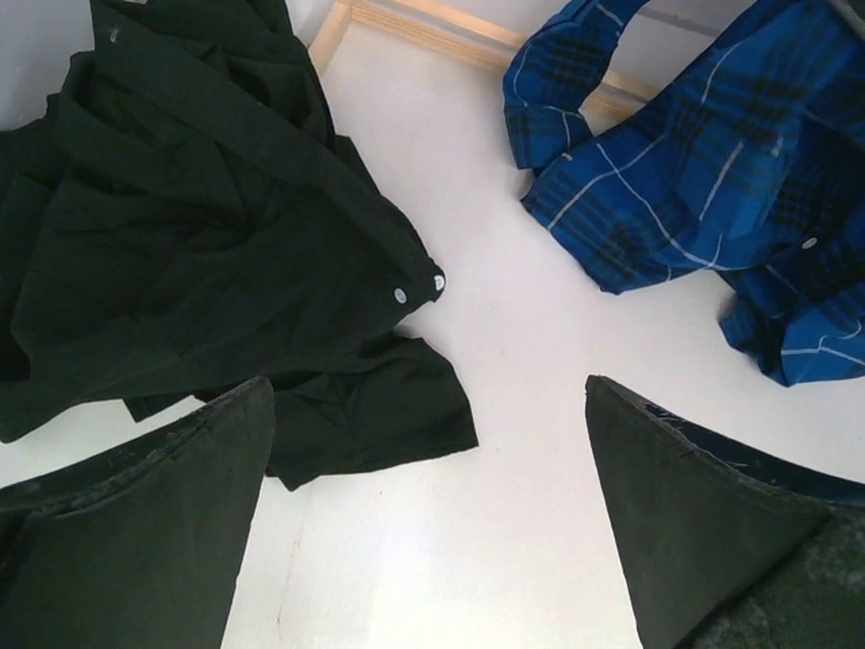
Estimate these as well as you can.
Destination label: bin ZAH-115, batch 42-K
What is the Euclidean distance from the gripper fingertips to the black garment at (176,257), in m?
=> 0.209 metres
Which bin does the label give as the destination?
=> The label gives bin ZAH-115 as the destination.
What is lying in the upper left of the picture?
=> A crumpled black garment.
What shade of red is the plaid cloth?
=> It isn't red; it's blue.
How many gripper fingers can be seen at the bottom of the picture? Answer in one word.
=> Two
